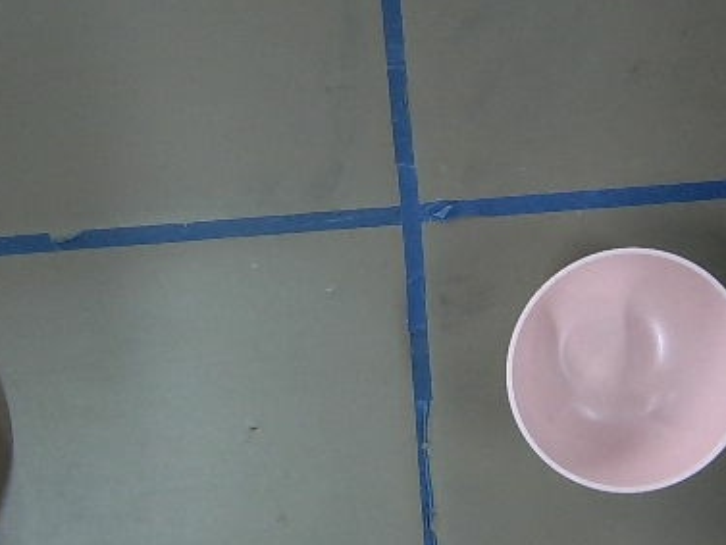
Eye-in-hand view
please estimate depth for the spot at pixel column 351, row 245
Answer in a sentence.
The estimated depth of the spot at pixel column 351, row 245 from the camera is 47.2 cm.

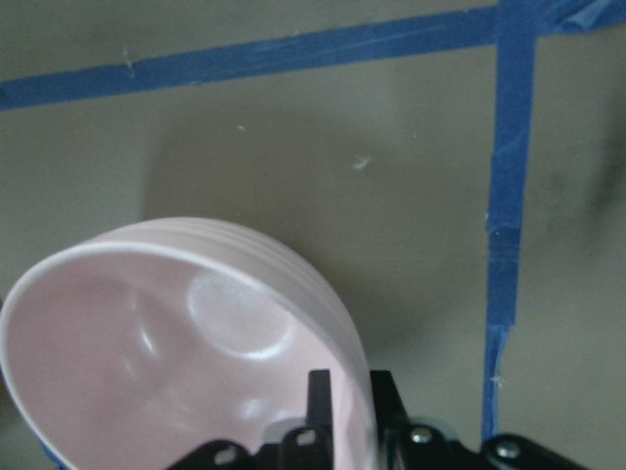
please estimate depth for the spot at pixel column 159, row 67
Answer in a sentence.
The estimated depth of the spot at pixel column 159, row 67 from the camera is 14.6 cm.

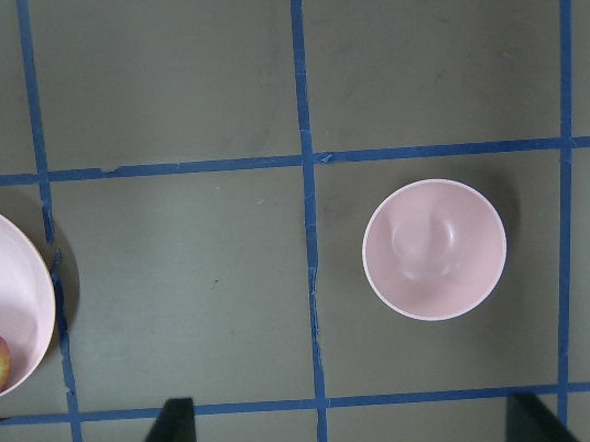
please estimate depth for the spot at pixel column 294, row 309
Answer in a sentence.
The estimated depth of the spot at pixel column 294, row 309 from the camera is 48.4 cm.

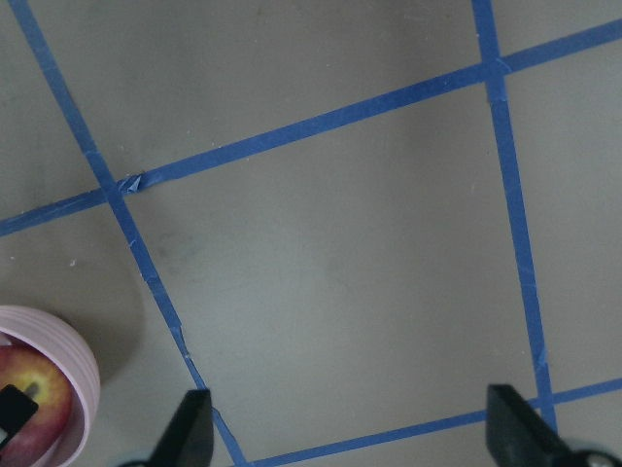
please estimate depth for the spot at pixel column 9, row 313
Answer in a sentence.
The estimated depth of the spot at pixel column 9, row 313 from the camera is 26.9 cm.

